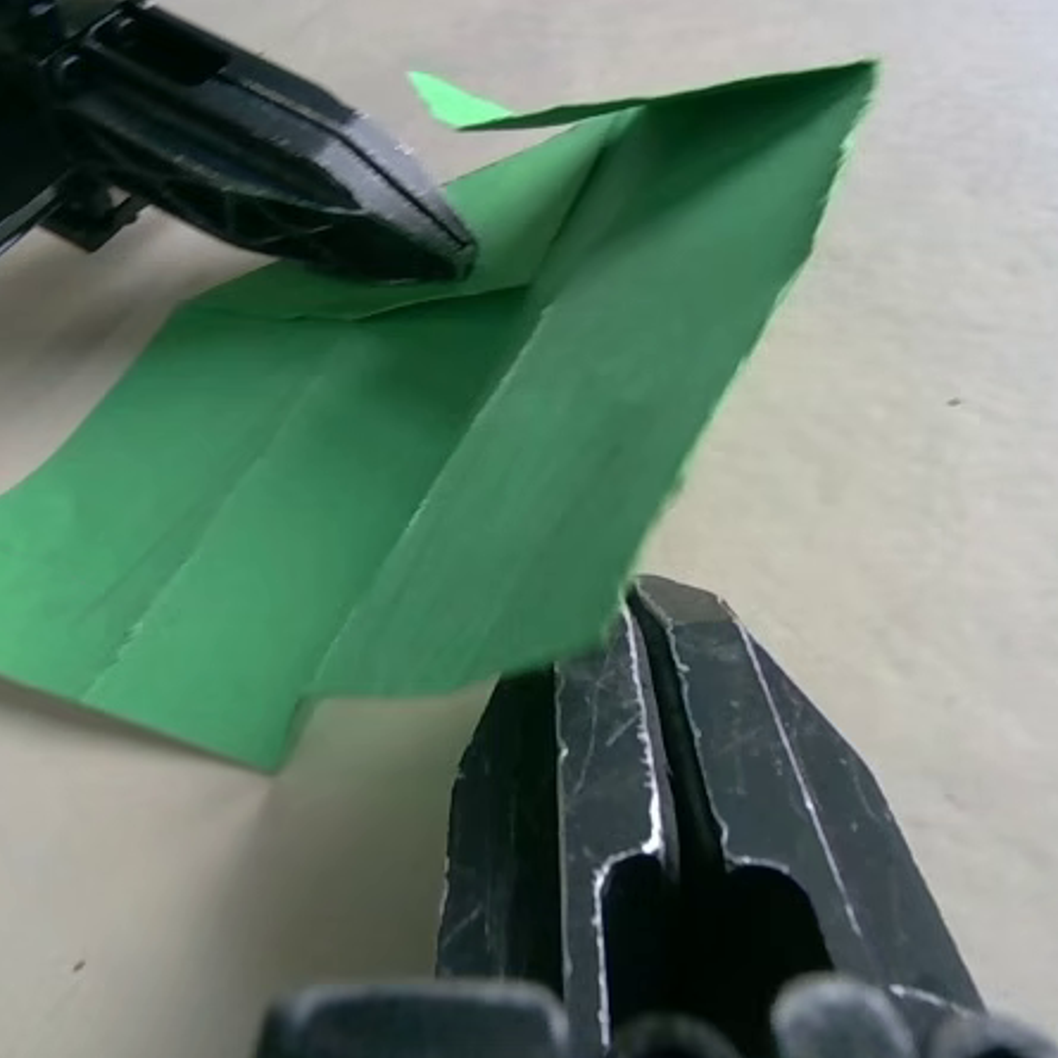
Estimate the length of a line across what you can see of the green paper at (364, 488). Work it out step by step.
Real span ≈ 12.7 cm
Edges: (119, 714), (818, 72)
Span in pixels = √((818 − 119)² + (714 − 72)²) = 949 px
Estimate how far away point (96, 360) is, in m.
0.181
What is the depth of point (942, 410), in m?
0.115
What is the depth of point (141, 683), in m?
0.126
